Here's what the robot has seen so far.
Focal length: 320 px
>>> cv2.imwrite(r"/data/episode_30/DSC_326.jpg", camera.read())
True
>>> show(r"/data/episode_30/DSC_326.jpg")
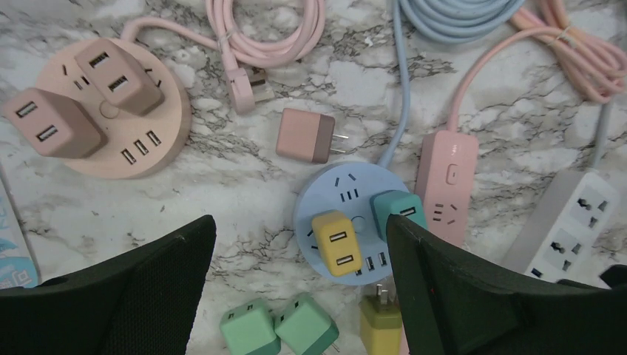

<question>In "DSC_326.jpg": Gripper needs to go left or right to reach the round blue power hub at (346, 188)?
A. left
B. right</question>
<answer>B</answer>
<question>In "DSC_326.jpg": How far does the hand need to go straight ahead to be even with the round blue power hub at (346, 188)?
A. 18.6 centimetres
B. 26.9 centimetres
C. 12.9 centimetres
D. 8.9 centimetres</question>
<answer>D</answer>
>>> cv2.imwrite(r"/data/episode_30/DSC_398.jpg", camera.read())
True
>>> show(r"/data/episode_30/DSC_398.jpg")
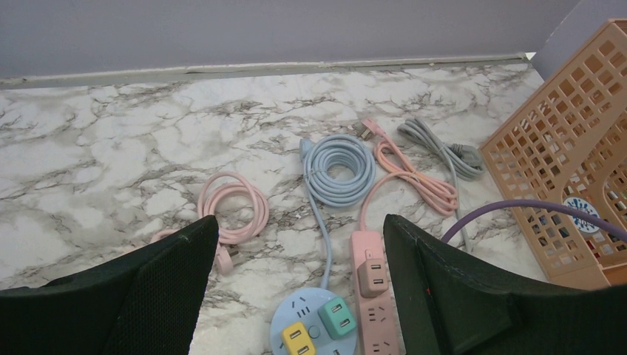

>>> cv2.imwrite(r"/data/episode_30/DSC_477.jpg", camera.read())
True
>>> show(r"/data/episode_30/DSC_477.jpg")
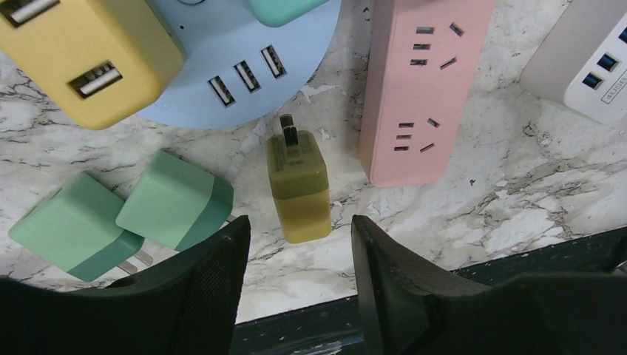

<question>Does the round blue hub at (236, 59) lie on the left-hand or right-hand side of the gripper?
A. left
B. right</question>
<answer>A</answer>
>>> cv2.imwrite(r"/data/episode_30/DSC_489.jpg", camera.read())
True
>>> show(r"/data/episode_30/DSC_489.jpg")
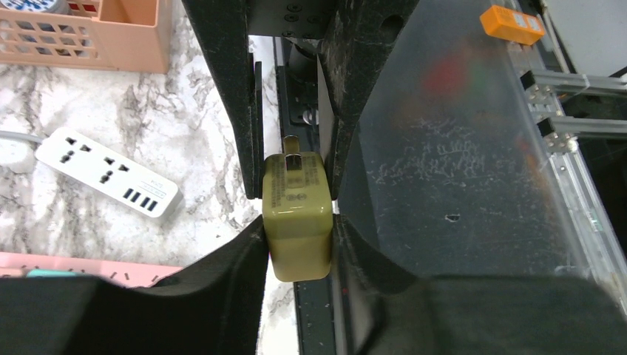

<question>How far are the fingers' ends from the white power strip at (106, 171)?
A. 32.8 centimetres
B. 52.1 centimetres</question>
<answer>A</answer>
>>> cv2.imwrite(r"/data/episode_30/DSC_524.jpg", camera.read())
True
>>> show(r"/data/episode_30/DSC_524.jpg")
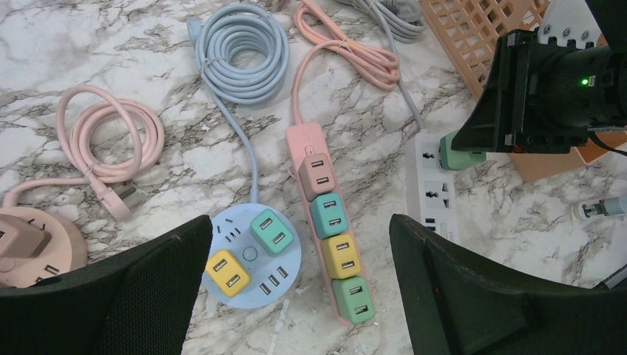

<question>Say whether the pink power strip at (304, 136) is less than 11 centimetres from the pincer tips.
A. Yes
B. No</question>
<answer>B</answer>
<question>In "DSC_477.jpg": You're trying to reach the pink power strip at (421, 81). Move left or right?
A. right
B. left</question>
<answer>A</answer>
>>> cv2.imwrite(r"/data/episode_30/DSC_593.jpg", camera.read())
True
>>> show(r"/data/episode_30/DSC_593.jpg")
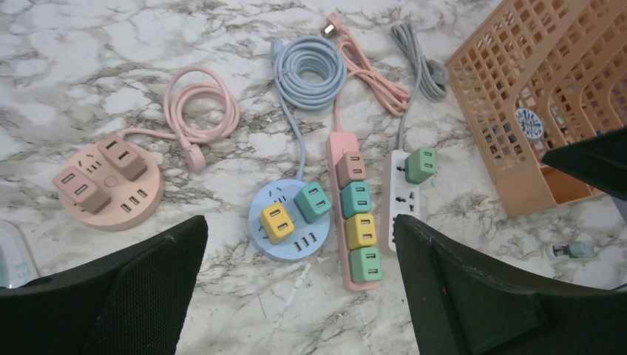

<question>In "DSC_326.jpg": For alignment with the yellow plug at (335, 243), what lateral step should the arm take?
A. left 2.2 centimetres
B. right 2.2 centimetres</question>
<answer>B</answer>
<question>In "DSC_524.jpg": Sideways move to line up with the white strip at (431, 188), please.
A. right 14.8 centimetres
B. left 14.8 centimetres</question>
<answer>A</answer>
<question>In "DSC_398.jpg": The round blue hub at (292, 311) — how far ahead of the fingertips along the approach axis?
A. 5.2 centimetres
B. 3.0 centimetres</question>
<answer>A</answer>
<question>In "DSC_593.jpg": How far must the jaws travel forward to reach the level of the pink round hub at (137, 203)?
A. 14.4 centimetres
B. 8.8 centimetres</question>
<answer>A</answer>
